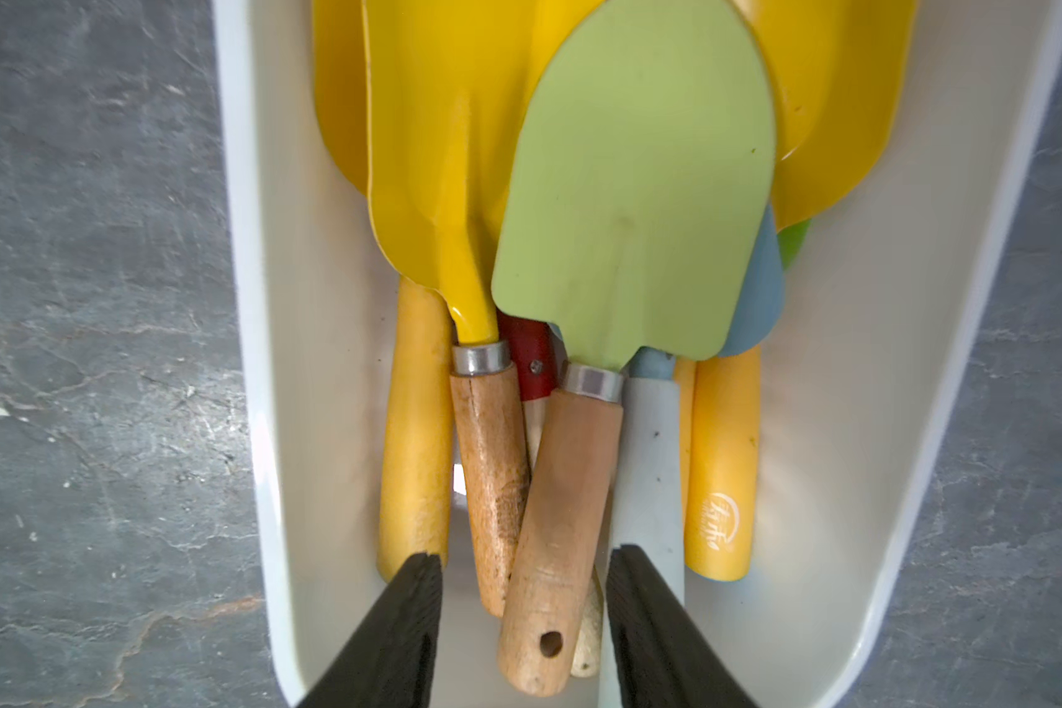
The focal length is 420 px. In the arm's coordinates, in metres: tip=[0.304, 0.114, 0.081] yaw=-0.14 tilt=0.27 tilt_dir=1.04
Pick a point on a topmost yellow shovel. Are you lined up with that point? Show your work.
Topmost yellow shovel: at (461, 44)
Where the gripper would land: (514, 493)
Gap right in the image: about -0.013 m
Gap up in the image: about 0.116 m
Image right, in the arm's axes = (cos(yaw), sin(yaw)) = (cos(-0.14), sin(-0.14)) = (0.990, -0.140)
Image up, in the arm's axes = (-sin(yaw), cos(yaw)) = (0.140, 0.990)
Move = gap right * image right + gap up * image up = -0.013 * (0.990, -0.140) + 0.116 * (0.140, 0.990) = (0.003, 0.117) m
Target = tip + move = (0.304, 0.114) + (0.003, 0.117) = (0.307, 0.231) m
Distance to move = sqrt(0.003^2 + 0.117^2) = 0.117 m
Lined up (within 0.02 m)? 0.117 >= 0.02, so no
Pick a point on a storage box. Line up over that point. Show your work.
Storage box: at (891, 277)
Where the gripper would land: (514, 493)
Gap right in the image: about 0.102 m
Gap up in the image: about 0.064 m
Image right, in the arm's axes = (cos(yaw), sin(yaw)) = (cos(-0.14), sin(-0.14)) = (0.990, -0.140)
Image up, in the arm's axes = (-sin(yaw), cos(yaw)) = (0.140, 0.990)
Move = gap right * image right + gap up * image up = 0.102 * (0.990, -0.140) + 0.064 * (0.140, 0.990) = (0.110, 0.049) m
Target = tip + move = (0.304, 0.114) + (0.110, 0.049) = (0.414, 0.163) m
Distance to move = sqrt(0.110^2 + 0.049^2) = 0.120 m
Lined up to begin with (within 0.02 m)? 0.120 >= 0.02, so no
